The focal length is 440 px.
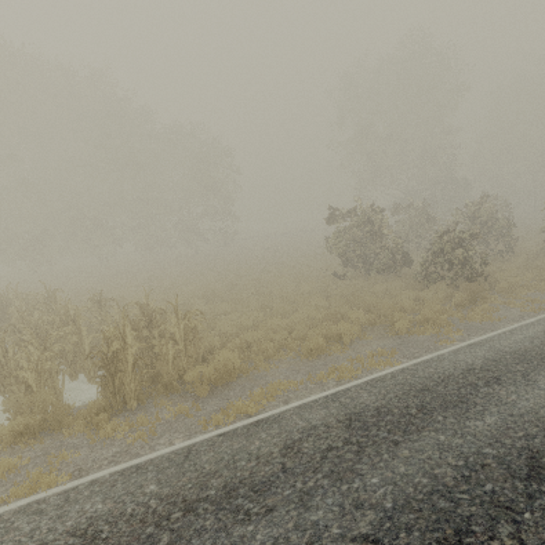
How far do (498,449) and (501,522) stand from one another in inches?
56.3

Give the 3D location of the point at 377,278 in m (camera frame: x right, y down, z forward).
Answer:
(4.49, 0.26, 18.91)

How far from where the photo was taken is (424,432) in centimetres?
625

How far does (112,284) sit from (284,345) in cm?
1689

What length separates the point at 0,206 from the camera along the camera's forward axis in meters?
31.7

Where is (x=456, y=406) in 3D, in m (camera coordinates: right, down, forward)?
(2.91, 2.13, 6.96)

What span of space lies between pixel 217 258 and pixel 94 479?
28310 mm

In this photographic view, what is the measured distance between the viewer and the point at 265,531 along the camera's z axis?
457cm

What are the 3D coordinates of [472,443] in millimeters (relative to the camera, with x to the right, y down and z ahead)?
(2665, 2286, 5838)

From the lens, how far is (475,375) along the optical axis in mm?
8117

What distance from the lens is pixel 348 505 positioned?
4.85 metres

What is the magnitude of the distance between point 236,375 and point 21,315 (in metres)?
6.84

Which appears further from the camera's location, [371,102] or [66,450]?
[371,102]

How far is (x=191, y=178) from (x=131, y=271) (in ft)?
29.8

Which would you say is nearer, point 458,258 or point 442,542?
point 442,542

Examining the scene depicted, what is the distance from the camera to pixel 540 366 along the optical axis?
8220 mm

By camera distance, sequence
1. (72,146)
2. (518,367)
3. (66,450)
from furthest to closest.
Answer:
1. (72,146)
2. (518,367)
3. (66,450)

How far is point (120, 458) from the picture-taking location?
681 cm

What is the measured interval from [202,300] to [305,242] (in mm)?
26938

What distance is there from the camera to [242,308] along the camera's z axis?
1601 centimetres

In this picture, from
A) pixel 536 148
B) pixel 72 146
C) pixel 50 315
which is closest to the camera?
pixel 50 315

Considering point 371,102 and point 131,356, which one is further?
point 371,102

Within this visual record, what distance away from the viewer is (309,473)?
5535mm
